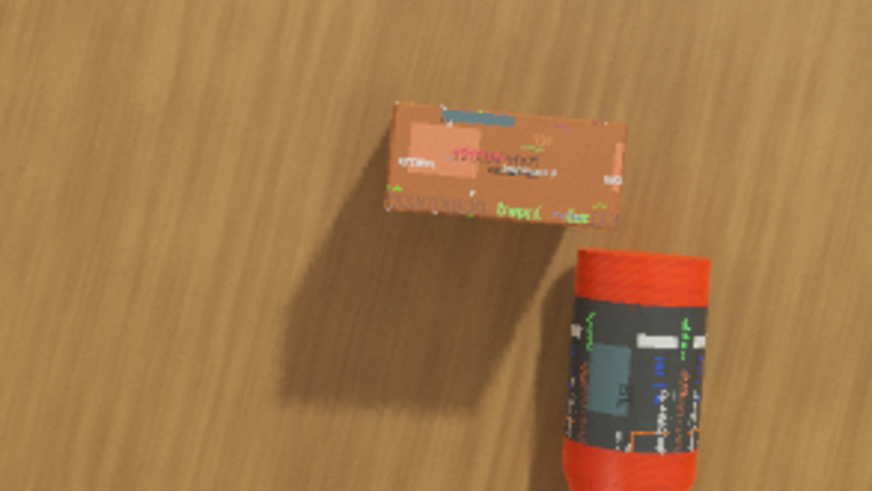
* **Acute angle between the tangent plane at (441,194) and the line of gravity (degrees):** 89 degrees
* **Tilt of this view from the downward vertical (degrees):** 3 degrees
